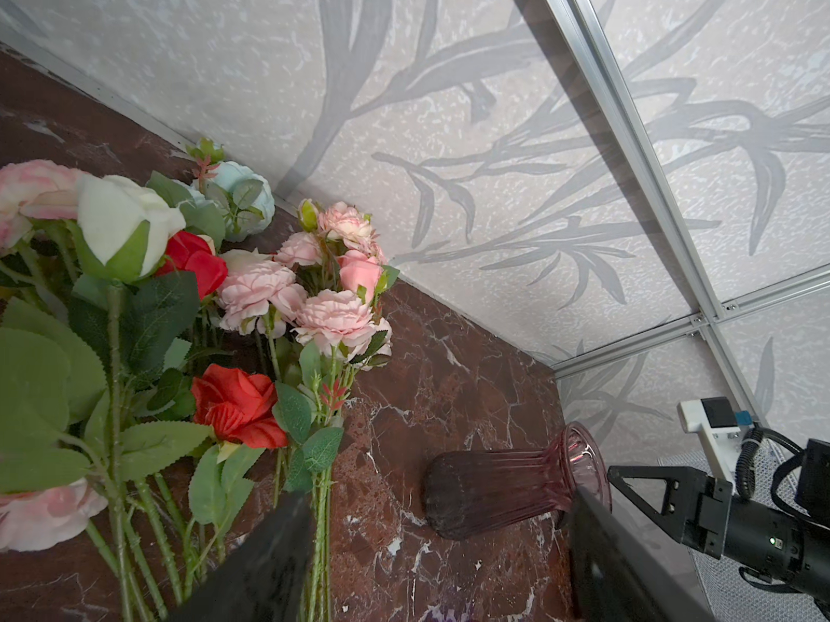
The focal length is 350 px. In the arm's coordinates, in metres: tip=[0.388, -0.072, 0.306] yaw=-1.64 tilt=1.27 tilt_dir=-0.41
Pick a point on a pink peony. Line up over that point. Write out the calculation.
Pink peony: pixel (31, 188)
Spot straight below the gripper: (145, 568)
Gap right in the image ≈ -0.156 m
Gap up in the image ≈ 0.177 m
Image right, in the arm's axes = (cos(yaw), sin(yaw)) = (cos(-1.64), sin(-1.64)) = (-0.069, -0.998)
Image up, in the arm's axes = (-sin(yaw), cos(yaw)) = (0.998, -0.069)
Move = gap right × image right + gap up × image up = -0.156 × (-0.069, -0.998) + 0.177 × (0.998, -0.069) = (0.187, 0.143) m
Goal = tip + move = (0.388, -0.072) + (0.187, 0.143) = (0.575, 0.071) m
Distance to move = √(0.187² + 0.143²) = 0.235 m
Already lined up (within 0.02 m)? 0.235 ≥ 0.02, so no
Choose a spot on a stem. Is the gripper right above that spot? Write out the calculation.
Stem: pixel (152, 514)
Spot straight below the gripper: (145, 568)
Gap right in the image ≈ -0.011 m (as if seen from straight overhead; perspective puts the point's pixel right of the landing spot)
Gap up in the image ≈ 0.028 m
Image right, in the arm's axes = (cos(yaw), sin(yaw)) = (cos(-1.64), sin(-1.64)) = (-0.069, -0.998)
Image up, in the arm's axes = (-sin(yaw), cos(yaw)) = (0.998, -0.069)
Move = gap right × image right + gap up × image up = -0.011 × (-0.069, -0.998) + 0.028 × (0.998, -0.069) = (0.029, 0.009) m
Goal = tip + move = (0.388, -0.072) + (0.029, 0.009) = (0.417, -0.063) m
Distance to move = √(0.029² + 0.009²) = 0.030 m
Lined up (within 0.02 m)? 0.030 ≥ 0.02, so no
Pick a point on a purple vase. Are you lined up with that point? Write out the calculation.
Purple vase: pixel (470, 476)
Spot straight below the gripper: (145, 568)
Gap right in the image ≈ 0.294 m
Gap up in the image ≈ 0.097 m
Image right, in the arm's axes = (cos(yaw), sin(yaw)) = (cos(-1.64), sin(-1.64)) = (-0.069, -0.998)
Image up, in the arm's axes = (-sin(yaw), cos(yaw)) = (0.998, -0.069)
Move = gap right × image right + gap up × image up = 0.294 × (-0.069, -0.998) + 0.097 × (0.998, -0.069) = (0.077, -0.300) m
Goal = tip + move = (0.388, -0.072) + (0.077, -0.300) = (0.465, -0.372) m
Distance to move = √(0.077² + (-0.300)²) = 0.310 m
Lined up (within 0.02 m)? 0.310 ≥ 0.02, so no
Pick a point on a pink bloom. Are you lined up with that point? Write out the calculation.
Pink bloom: pixel (335, 316)
Spot straight below the gripper: (145, 568)
Gap right in the image ≈ 0.041 m
Gap up in the image ≈ 0.164 m
Image right, in the arm's axes = (cos(yaw), sin(yaw)) = (cos(-1.64), sin(-1.64)) = (-0.069, -0.998)
Image up, in the arm's axes = (-sin(yaw), cos(yaw)) = (0.998, -0.069)
Move = gap right × image right + gap up × image up = 0.041 × (-0.069, -0.998) + 0.164 × (0.998, -0.069) = (0.161, -0.052) m
Goal = tip + move = (0.388, -0.072) + (0.161, -0.052) = (0.549, -0.124) m
Distance to move = √(0.161² + (-0.052)²) = 0.169 m
Lined up (within 0.02 m)? 0.169 ≥ 0.02, so no
